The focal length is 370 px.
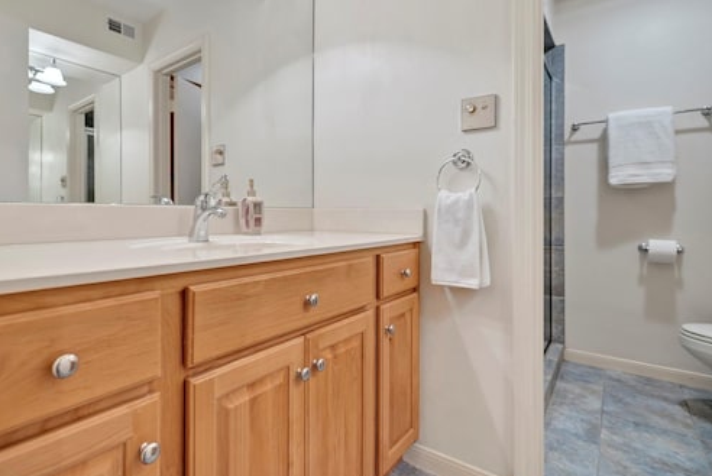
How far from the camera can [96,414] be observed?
0.51 meters

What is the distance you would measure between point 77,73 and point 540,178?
1409 mm

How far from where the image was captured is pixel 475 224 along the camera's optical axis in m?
1.23

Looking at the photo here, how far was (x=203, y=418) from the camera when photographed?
2.13 feet

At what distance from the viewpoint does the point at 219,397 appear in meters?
0.68

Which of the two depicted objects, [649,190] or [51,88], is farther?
[649,190]

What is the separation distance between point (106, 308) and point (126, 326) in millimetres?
42

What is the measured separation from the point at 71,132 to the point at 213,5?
729mm

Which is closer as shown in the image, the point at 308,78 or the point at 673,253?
the point at 308,78

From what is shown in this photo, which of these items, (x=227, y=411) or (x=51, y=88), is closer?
(x=227, y=411)

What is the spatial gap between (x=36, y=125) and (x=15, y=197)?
0.65ft

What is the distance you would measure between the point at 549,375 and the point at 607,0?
220 centimetres

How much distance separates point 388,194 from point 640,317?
1832 mm

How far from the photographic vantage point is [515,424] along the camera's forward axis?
4.14ft

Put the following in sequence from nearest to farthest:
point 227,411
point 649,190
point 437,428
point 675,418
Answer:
point 227,411 → point 437,428 → point 675,418 → point 649,190

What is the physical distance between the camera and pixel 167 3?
1.14 m

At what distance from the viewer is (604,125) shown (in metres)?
2.34

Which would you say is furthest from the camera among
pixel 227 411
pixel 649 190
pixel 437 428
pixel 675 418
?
pixel 649 190

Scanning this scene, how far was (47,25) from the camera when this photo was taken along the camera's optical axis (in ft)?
2.90

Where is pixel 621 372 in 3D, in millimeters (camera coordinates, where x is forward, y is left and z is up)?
(2392, -1531, -775)

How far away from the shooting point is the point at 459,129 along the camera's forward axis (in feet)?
4.30

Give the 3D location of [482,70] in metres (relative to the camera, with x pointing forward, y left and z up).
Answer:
(1.26, -0.42, 0.57)

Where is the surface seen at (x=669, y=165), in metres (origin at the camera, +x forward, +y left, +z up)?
(2.15, -1.66, 0.40)
